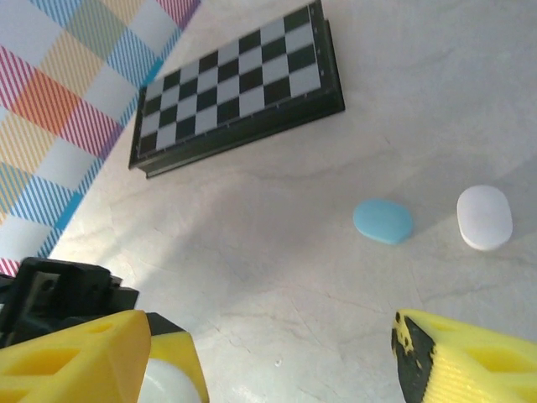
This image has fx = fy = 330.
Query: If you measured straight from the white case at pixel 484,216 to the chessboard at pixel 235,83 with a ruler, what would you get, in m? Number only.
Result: 0.369
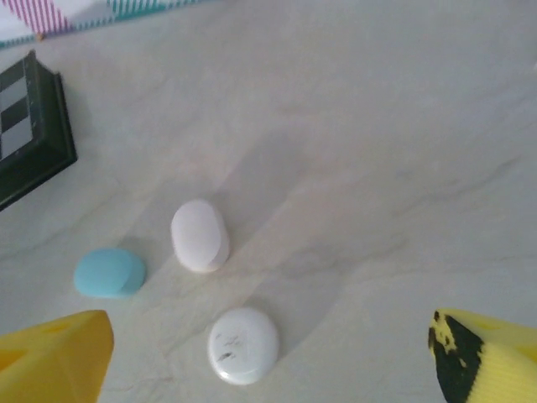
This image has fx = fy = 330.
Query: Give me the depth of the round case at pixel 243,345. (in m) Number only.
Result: 0.228
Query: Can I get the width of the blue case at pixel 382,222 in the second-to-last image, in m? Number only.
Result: 0.060
